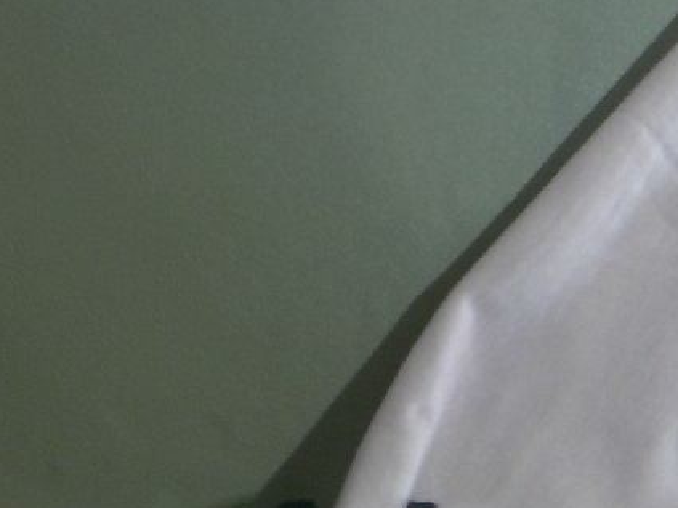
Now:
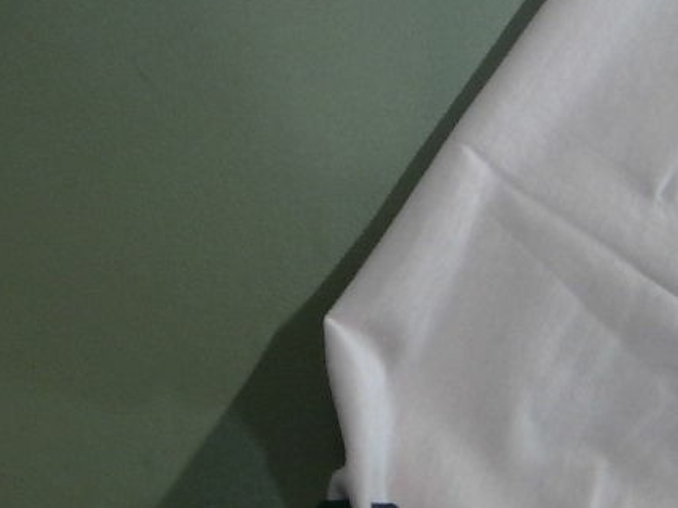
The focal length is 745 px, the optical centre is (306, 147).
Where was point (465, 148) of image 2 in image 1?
[636, 123]
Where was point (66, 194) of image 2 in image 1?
[173, 107]
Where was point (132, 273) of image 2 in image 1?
[234, 207]
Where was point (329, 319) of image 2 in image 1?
[453, 295]
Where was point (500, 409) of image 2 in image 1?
[641, 432]
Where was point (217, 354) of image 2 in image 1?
[318, 316]
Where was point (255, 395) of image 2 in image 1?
[356, 369]
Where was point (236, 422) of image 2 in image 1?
[330, 397]
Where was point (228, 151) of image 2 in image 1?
[361, 86]
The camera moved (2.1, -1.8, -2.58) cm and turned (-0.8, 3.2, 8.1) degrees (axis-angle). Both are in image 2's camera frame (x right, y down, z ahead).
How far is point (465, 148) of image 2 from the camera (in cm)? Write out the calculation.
In image 1: (636, 123)
Lens distortion: small
With the camera's turn undone = (636, 123) rotated by (0.8, -3.2, -8.1) degrees = (581, 71)
Shift in x = 581 - 465 = 116 px
Pixels from centre = 581 - 306 = 275 px
Depth = (focal length * move right - pixels from centre * move ahead) / shift = (745 * 2.1 - 275 * (-2.58)) / 116 = (1564.5 - (-709.5)) / 116 = 2274 / 116 = 19.6 cm
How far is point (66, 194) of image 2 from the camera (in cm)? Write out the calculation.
In image 1: (173, 107)
Lens distortion: small
With the camera's turn undone = (173, 107) rotated by (0.8, -3.2, -8.1) degrees = (124, 118)
Shift in y = 118 - 194 = -76 px
Pixels from centre = 118 - 147 = -29 px
Depth = (focal length * move down - pixels from centre * move ahead) / shift = (745 * (-1.8) - (-29) * (-2.58)) / (-76) = (-1341 - 74.82) / (-76) = -1415.82 / (-76) = 18.6 cm
